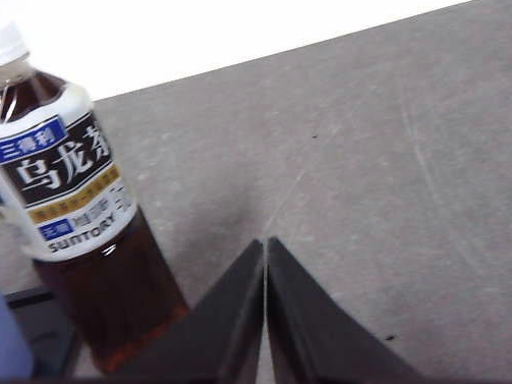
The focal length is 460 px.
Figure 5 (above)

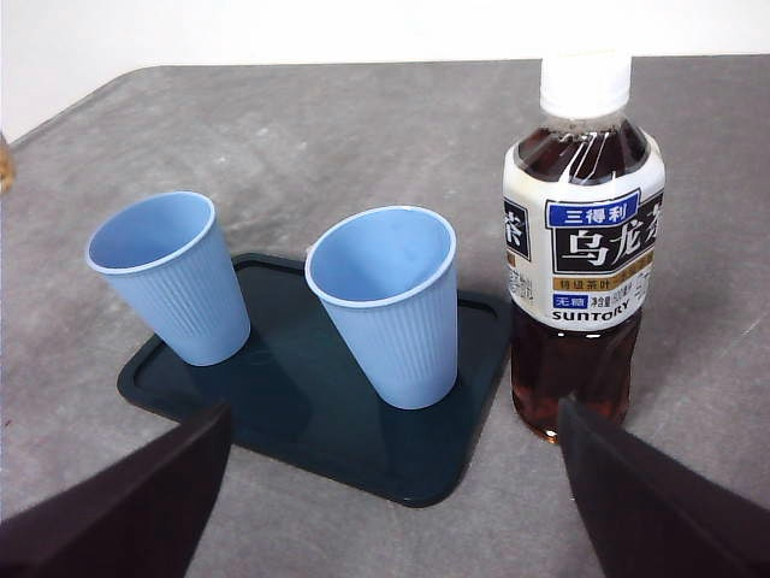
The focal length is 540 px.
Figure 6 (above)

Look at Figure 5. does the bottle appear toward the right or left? Left.
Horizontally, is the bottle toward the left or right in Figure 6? Right.
